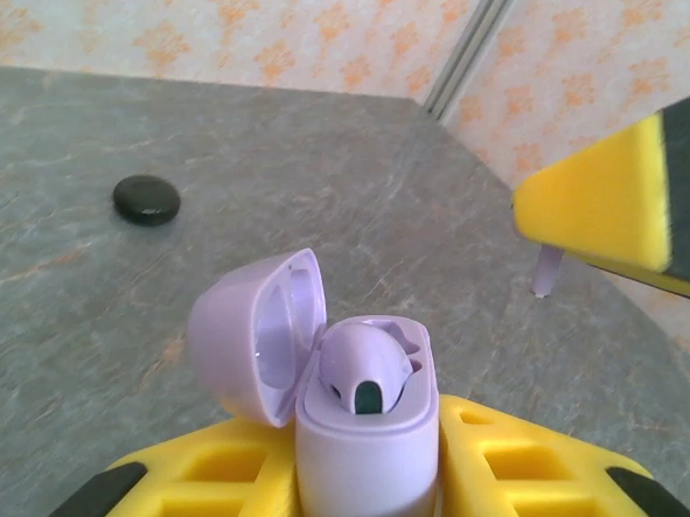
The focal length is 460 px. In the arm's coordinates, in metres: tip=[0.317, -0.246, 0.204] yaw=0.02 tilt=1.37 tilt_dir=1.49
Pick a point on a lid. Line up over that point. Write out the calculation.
Lid: at (255, 327)
Where the gripper would land: (373, 417)
Error right in the picture: about -0.030 m
Error up in the picture: about -0.011 m, ignoring height (the point only appears above the landing spot because of the viewpoint)
Picture right, in the arm's axes = (cos(yaw), sin(yaw)) = (cos(0.02), sin(0.02)) = (1.000, 0.020)
Picture up, in the arm's axes = (-sin(yaw), cos(yaw)) = (-0.020, 1.000)
Move = error right * picture right + error up * picture up = -0.030 * (1.000, 0.020) + (-0.011) * (-0.020, 1.000) = (-0.030, -0.012) m
Target = tip + move = (0.317, -0.246) + (-0.030, -0.012) = (0.287, -0.258) m
Length of the move = sqrt((-0.030)^2 + (-0.012)^2) = 0.032 m
Lined up before the move (within 0.02 m)? 0.032 >= 0.02, so no
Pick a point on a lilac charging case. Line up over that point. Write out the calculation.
Lilac charging case: at (252, 350)
Where the gripper would land: (373, 417)
Error right in the picture: about -0.030 m
Error up in the picture: about -0.015 m, ignoring height (the point only appears above the landing spot because of the viewpoint)
Picture right, in the arm's axes = (cos(yaw), sin(yaw)) = (cos(0.02), sin(0.02)) = (1.000, 0.020)
Picture up, in the arm's axes = (-sin(yaw), cos(yaw)) = (-0.020, 1.000)
Move = error right * picture right + error up * picture up = -0.030 * (1.000, 0.020) + (-0.015) * (-0.020, 1.000) = (-0.030, -0.016) m
Target = tip + move = (0.317, -0.246) + (-0.030, -0.016) = (0.287, -0.262) m
Length of the move = sqrt((-0.030)^2 + (-0.016)^2) = 0.034 m
Lined up before the move (within 0.02 m)? 0.034 >= 0.02, so no
